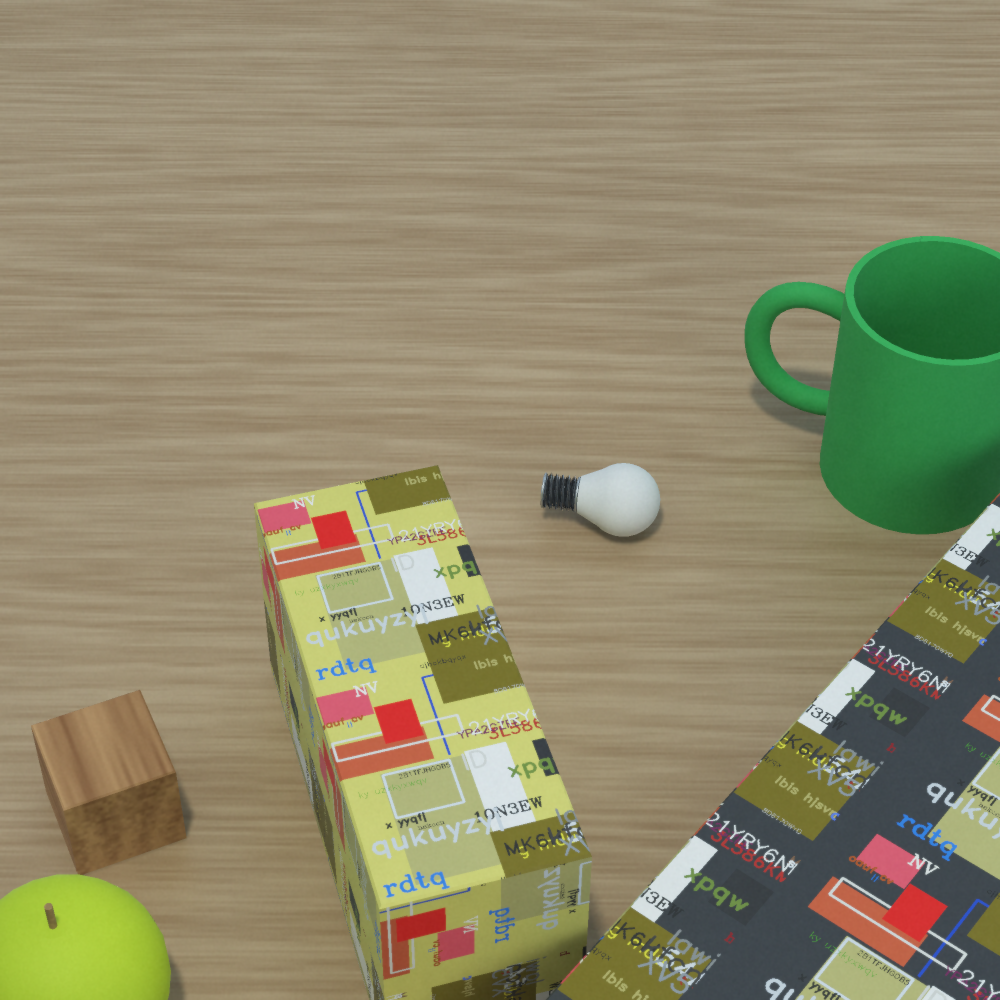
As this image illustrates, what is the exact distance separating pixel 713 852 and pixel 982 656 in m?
0.12

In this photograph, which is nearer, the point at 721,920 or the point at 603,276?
the point at 721,920

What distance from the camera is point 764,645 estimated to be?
825 millimetres

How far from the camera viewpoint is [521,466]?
0.89 meters

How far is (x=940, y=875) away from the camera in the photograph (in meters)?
0.69

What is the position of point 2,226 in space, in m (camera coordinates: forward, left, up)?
(0.987, 0.216, 0.119)

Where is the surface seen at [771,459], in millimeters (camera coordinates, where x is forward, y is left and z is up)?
(891, -106, 16)

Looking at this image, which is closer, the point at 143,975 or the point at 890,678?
the point at 143,975

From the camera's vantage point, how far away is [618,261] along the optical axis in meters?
0.97

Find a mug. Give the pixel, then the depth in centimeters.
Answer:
(895,400), 82.0 centimeters

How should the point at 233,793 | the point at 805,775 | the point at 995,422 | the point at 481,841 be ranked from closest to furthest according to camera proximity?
the point at 481,841
the point at 805,775
the point at 233,793
the point at 995,422

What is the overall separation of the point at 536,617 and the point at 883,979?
216 mm

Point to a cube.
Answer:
(109, 782)

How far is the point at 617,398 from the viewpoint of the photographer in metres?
0.91

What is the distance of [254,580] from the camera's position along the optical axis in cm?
84.5

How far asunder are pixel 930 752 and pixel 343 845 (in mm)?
189

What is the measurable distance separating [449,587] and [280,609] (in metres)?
0.06

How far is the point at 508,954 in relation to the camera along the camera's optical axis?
0.68 metres

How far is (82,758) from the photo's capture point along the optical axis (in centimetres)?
74.1
